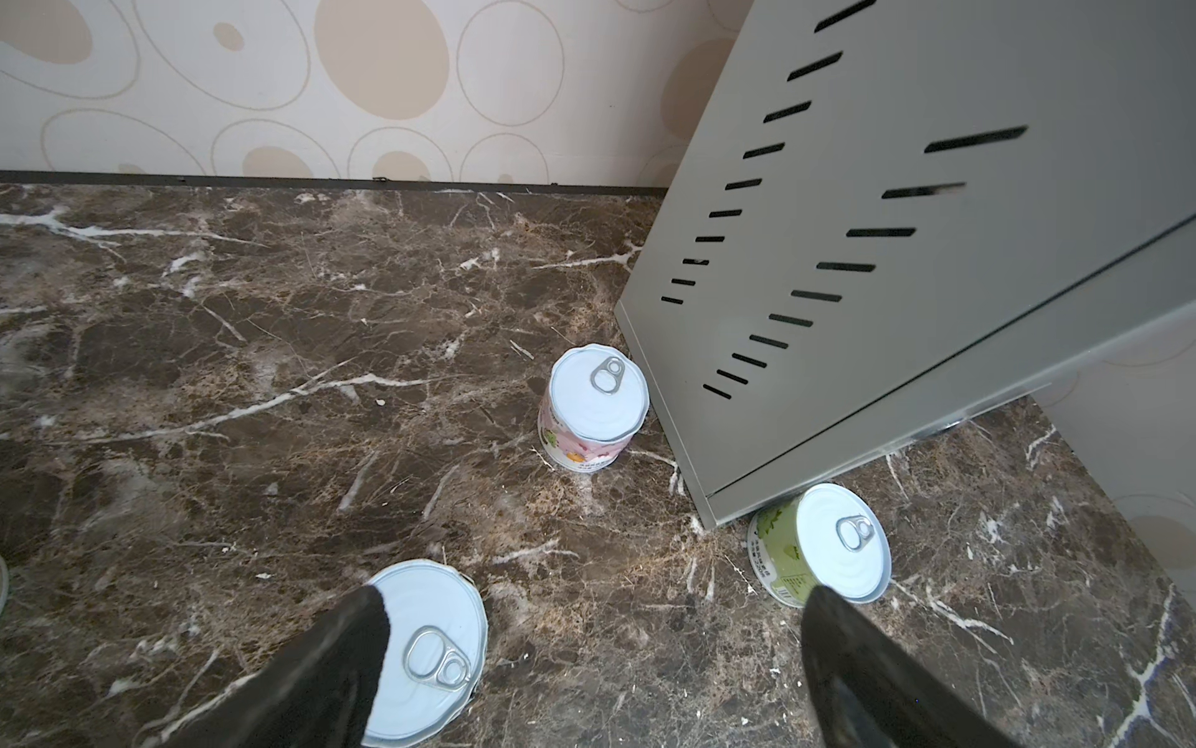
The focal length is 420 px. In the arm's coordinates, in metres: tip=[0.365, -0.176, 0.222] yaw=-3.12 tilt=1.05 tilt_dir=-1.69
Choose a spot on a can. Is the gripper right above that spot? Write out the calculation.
Can: at (595, 393)
Spot straight below the gripper: (507, 643)
Gap right in the picture ≈ 0.043 m
Gap up in the picture ≈ 0.142 m
Picture right, in the arm's axes = (cos(yaw), sin(yaw)) = (cos(-3.12), sin(-3.12)) = (-1.000, -0.022)
Picture up, in the arm's axes = (-sin(yaw), cos(yaw)) = (0.022, -1.000)
Move = gap right · picture right + gap up · picture up = 0.043 · (-1.000, -0.022) + 0.142 · (0.022, -1.000) = (-0.040, -0.143) m
New position = tip + move = (0.365, -0.176) + (-0.040, -0.143) = (0.325, -0.319) m
Length of the move = √((-0.040)² + (-0.143)²) = 0.148 m
Lined up (within 0.02 m)? 0.148 ≥ 0.02, so no
